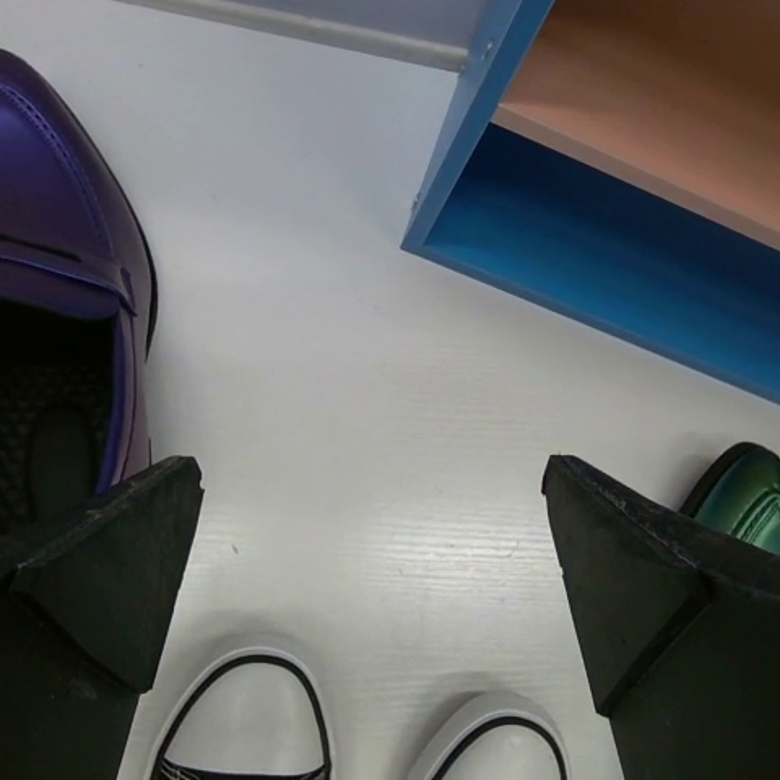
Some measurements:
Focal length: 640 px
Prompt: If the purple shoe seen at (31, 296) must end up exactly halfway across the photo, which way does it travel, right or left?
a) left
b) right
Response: b

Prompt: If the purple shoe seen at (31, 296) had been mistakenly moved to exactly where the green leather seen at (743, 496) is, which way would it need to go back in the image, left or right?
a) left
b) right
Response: a

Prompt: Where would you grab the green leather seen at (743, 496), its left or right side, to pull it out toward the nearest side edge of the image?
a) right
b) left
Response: a

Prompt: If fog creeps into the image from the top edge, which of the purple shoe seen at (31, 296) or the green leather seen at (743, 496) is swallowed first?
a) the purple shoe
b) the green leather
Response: a

